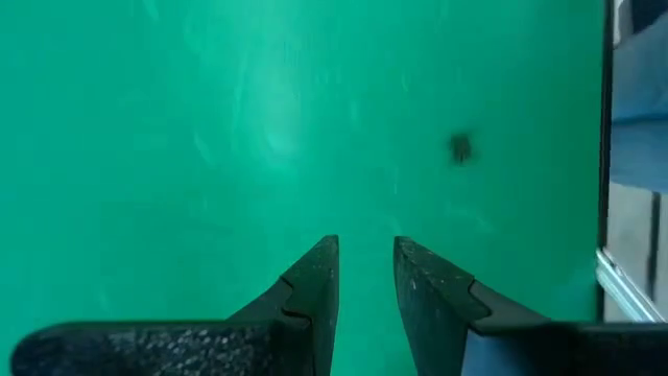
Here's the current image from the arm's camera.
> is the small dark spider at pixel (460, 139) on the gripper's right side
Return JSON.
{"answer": true}
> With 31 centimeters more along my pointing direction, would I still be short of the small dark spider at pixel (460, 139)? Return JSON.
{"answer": false}
